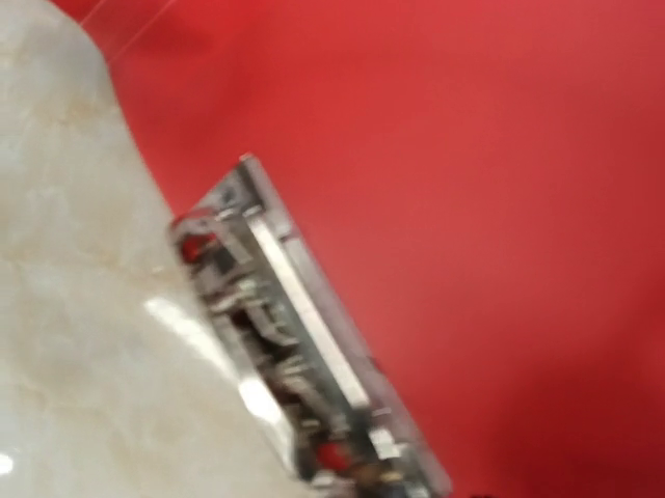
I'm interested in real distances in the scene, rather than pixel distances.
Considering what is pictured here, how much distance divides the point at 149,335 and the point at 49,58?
117 millimetres

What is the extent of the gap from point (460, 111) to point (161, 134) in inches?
3.53

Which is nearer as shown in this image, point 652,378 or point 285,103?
point 652,378

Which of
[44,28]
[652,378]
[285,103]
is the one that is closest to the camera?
[652,378]

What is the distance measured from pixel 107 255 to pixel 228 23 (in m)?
0.08

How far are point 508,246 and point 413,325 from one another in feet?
0.09

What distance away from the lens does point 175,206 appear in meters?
0.15

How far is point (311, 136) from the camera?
0.14 m

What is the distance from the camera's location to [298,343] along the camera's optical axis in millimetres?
132

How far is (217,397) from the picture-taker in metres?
0.14

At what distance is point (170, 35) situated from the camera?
15.9 cm

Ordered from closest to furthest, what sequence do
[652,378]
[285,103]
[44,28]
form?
[652,378] < [285,103] < [44,28]

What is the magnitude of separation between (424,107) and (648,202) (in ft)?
0.19

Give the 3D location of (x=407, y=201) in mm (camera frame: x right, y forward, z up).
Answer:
(19, 126, 12)

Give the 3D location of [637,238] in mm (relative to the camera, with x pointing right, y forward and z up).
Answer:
(68, 106, 3)

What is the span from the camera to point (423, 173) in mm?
126

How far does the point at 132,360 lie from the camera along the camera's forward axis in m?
0.16

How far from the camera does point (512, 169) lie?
0.388 feet

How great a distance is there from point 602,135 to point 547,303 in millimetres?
40

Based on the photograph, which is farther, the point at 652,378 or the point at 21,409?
the point at 21,409

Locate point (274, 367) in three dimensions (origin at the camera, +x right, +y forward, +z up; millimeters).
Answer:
(-13, 134, -30)

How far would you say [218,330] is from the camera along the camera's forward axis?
0.14 m

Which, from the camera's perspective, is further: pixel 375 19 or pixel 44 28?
pixel 44 28
